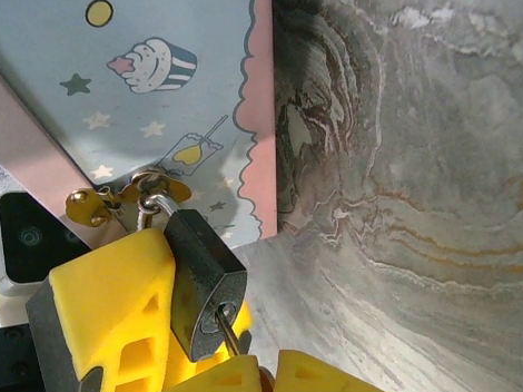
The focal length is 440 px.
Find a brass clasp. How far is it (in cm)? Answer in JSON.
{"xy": [154, 186], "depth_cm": 13.3}
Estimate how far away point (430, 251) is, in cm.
9.1
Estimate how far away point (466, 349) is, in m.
0.087
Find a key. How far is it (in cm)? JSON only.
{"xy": [227, 331], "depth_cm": 11.9}
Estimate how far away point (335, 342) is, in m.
0.171
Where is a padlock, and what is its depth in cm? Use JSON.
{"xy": [201, 281], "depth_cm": 11.5}
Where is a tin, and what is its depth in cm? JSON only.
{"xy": [127, 36], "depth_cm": 9.7}
